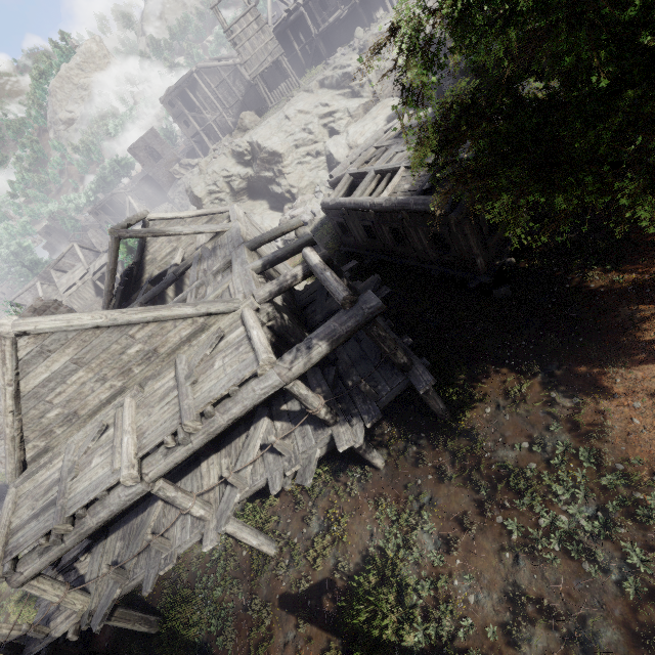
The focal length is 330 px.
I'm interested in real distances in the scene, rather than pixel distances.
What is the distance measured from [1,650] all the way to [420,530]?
1203 centimetres

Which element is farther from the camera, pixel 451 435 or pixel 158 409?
pixel 451 435

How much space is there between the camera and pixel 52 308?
56.6 feet

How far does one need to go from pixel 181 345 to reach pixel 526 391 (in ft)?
31.3

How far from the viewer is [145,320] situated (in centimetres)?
839

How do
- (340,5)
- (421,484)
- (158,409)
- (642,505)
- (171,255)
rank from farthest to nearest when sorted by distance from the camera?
(340,5) → (171,255) → (421,484) → (158,409) → (642,505)

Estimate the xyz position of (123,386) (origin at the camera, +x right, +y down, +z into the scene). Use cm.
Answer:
(-575, 166, 922)

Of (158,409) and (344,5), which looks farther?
(344,5)

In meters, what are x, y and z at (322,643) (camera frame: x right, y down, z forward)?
(-0.11, 7.71, 8.00)

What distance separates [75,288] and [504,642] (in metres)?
49.7

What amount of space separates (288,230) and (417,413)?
8243 mm

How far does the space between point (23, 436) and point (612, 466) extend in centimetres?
1474

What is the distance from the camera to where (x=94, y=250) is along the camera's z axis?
149ft

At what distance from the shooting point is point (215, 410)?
778cm

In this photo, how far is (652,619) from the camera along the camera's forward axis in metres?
5.53

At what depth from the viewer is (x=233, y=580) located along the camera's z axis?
1042cm

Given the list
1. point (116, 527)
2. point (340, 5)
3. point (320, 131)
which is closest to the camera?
point (116, 527)

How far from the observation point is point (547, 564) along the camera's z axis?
6.66 m

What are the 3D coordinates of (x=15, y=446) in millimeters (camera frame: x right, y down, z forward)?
(-8653, 3311, 9094)

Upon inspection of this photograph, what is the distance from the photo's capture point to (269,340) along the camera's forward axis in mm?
9625

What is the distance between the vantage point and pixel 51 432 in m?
9.33

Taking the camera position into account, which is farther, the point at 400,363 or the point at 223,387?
the point at 400,363

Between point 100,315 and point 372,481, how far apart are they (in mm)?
8669
